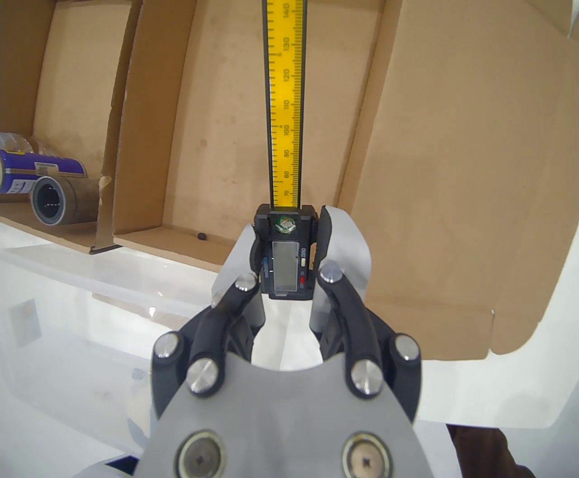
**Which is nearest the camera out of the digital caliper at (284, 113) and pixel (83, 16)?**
the digital caliper at (284, 113)

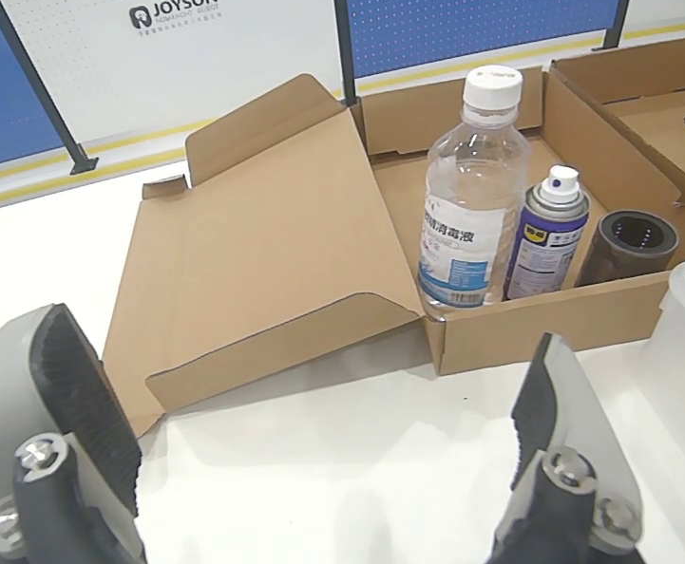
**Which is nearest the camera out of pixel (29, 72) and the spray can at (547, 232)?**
the spray can at (547, 232)

